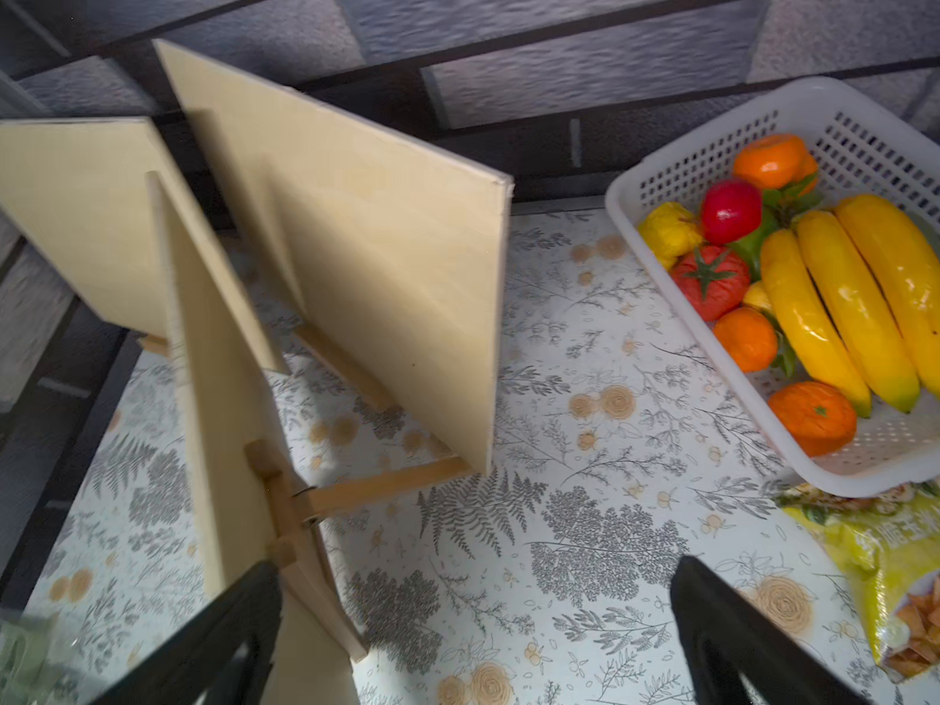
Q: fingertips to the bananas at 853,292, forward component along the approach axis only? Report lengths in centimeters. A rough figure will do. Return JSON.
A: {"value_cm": 26}
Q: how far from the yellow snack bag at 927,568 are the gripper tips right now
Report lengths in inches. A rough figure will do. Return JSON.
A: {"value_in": 16}
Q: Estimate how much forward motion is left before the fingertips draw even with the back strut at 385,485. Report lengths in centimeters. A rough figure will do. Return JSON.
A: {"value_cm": 20}
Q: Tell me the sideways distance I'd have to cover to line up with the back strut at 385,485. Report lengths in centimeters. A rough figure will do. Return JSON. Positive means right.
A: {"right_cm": -8}
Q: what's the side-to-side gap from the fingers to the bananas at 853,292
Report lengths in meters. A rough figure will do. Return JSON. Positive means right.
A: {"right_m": 0.32}
